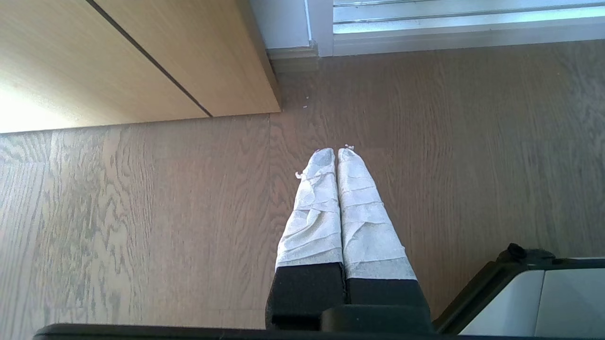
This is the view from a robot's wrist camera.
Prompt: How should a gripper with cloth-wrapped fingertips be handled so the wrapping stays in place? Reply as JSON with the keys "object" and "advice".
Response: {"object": "gripper with cloth-wrapped fingertips", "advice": "Close the fingers gently and avoid dragging the wrapped tips against rough edges that could snag loose threads."}

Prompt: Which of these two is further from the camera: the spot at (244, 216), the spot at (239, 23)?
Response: The spot at (244, 216) sits farther back.

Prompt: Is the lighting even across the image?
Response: No, bright glare appears at the left edge while other areas are dimmer.

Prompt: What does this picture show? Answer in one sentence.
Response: A gripper with two white-wrapped fingers is seen above a brown wood-grain surface, with a light wooden cabinet-like piece at the upper left and a white frame at the top.

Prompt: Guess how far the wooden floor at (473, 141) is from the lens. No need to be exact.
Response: It's about 645 mm away.

